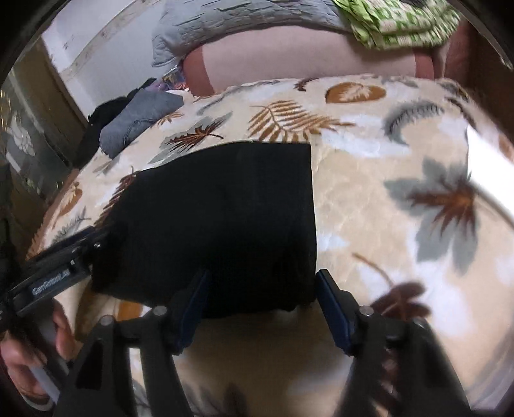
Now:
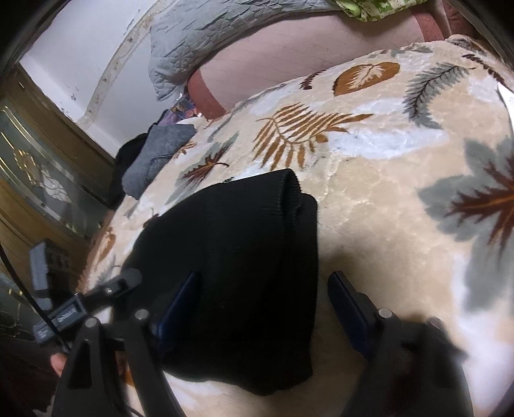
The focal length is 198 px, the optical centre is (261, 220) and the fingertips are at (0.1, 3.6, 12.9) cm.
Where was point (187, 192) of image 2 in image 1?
[175, 154]
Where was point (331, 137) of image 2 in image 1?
[323, 132]
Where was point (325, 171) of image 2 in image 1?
[317, 154]
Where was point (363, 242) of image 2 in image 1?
[343, 204]
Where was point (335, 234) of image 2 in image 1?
[323, 196]
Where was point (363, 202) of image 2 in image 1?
[344, 180]
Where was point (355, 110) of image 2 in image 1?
[342, 118]
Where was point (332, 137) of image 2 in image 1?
[325, 133]
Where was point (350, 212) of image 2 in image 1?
[334, 184]
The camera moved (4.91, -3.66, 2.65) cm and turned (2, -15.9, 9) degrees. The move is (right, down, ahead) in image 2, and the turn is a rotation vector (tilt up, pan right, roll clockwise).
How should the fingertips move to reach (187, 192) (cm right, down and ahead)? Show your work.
Match in image 1: (175, 154)
Lens distortion: too large to triangulate
Depth by eye ≈ 29.9 cm
Right of the camera ≈ -11.9 cm
Down from the camera ≈ -4.5 cm
From the fingertips = (right, down, depth) - fingertips = (-11.9, -4.5, 29.9) - (0.1, 3.6, 12.9) = (-12.0, -8.1, 17.0) cm
Would the fingertips close on that exact spot? no
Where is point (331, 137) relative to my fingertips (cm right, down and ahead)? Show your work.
Match in image 1: (323, 132)
Lens distortion: significant, but it mostly cancels in the depth
With the camera's turn undone = (323, 132) rotated by (-2, 15.9, -9) degrees = (372, 115)
Parallax in x = 372 - 331 = 41 px
Pixels from centre = 372 - 261 = 111 px
Depth = (focal length × move right - pixels from centre × move ahead) / parallax = (198 × 4.91 - 111 × 2.65) / 41 = (972.18 - 294.15) / 41 = 678.03 / 41 = 16.5 cm
Right of the camera ≈ 6.5 cm
Down from the camera ≈ -7.8 cm
From the fingertips = (right, down, depth) - fingertips = (6.5, -7.8, 16.5) - (0.1, 3.6, 12.9) = (6.4, -11.4, 3.6) cm
Would the fingertips close on that exact spot? no
